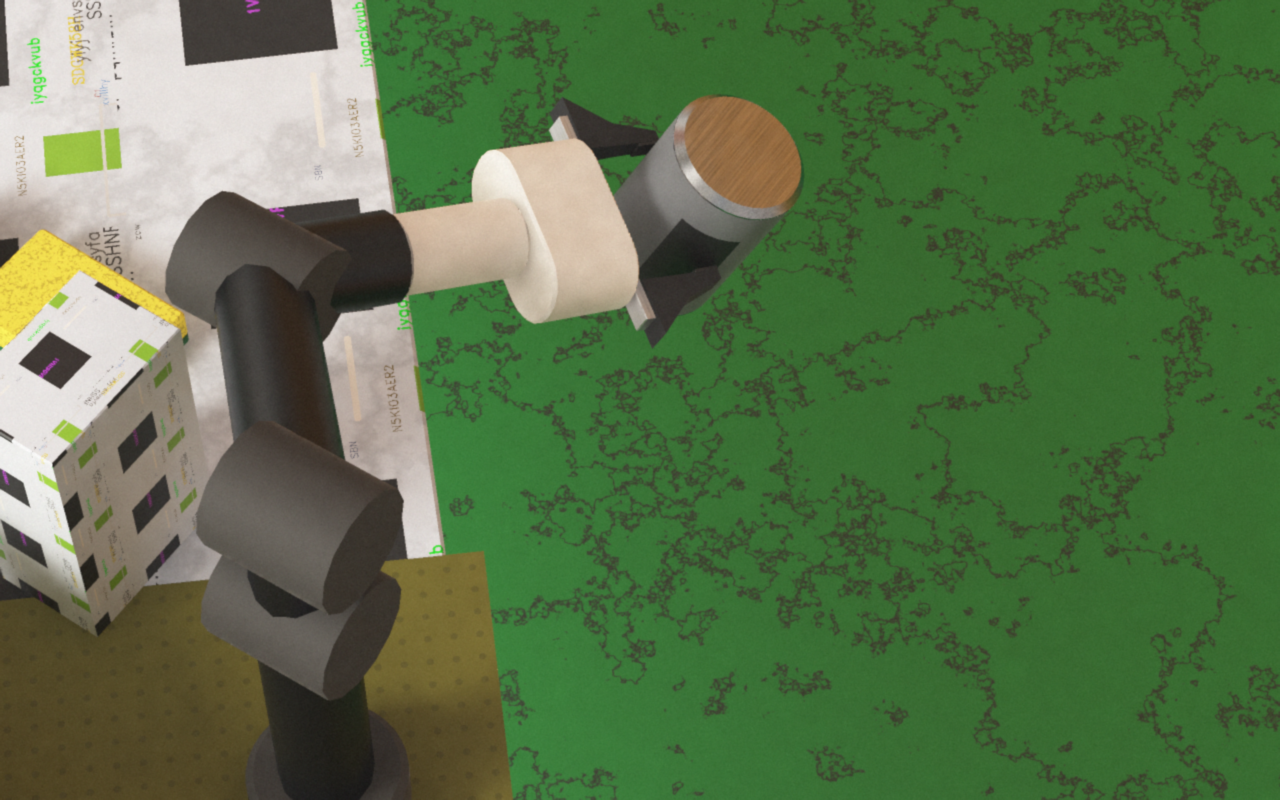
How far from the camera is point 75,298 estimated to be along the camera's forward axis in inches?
58.79

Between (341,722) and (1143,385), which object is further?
(1143,385)

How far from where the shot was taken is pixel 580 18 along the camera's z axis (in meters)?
2.785

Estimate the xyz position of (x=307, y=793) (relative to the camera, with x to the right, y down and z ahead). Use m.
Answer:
(-0.160, 0.189, 1.466)

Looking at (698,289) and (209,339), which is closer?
(698,289)

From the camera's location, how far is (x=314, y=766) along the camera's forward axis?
1440 mm

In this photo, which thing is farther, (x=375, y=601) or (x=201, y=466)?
(x=201, y=466)

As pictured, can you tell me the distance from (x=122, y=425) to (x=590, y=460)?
3.457 feet

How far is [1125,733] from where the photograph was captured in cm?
237.6

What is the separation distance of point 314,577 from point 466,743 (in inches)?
11.08

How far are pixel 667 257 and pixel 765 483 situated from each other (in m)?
0.950

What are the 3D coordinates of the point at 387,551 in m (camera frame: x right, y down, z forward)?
(-0.110, 0.066, 1.330)

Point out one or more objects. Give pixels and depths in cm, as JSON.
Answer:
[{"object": "box", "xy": [95, 452], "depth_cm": 147.0}]

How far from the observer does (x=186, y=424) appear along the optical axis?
154.1cm

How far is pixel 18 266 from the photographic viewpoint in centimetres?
167.6

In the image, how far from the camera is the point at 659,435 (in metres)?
2.528

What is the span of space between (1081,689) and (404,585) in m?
0.941

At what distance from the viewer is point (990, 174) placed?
8.819ft
